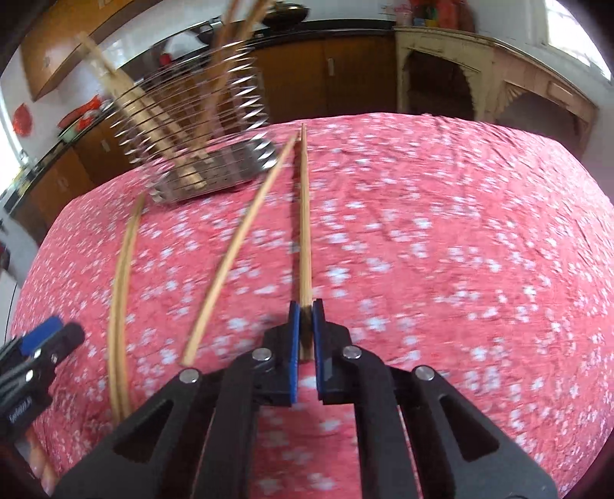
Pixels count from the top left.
> How far off is the spot at pixel (492, 256) from whoever took this picture? Report lengths in centimeters. Digits only.
12.9
> How far away does the spot at pixel (392, 85) sit from the point where this was shot? Report lengths in centimeters. Digits only.
101.6
> Are the camera and the spot at pixel (377, 119) separated by more than 10 centimeters? True or false?
True.
> Tell me which of the spot at pixel (168, 362) and the spot at pixel (128, 137) is more distant from the lens.
spot at pixel (128, 137)
> Let me know the depth of the spot at pixel (412, 394). Report lengths in centimeters. Digits only.
6.2
> Is the spot at pixel (239, 301) less than 9 centimeters from the camera? True or false?
False.
> how far is the spot at pixel (239, 301) from the spot at pixel (492, 256) in real life
Report lengths in centimeters. Digits only.
17.5
> How far would I have to move to get from the spot at pixel (168, 362) to the spot at pixel (377, 119) in a straight line? Report lengths in centimeters. Digits only.
33.6
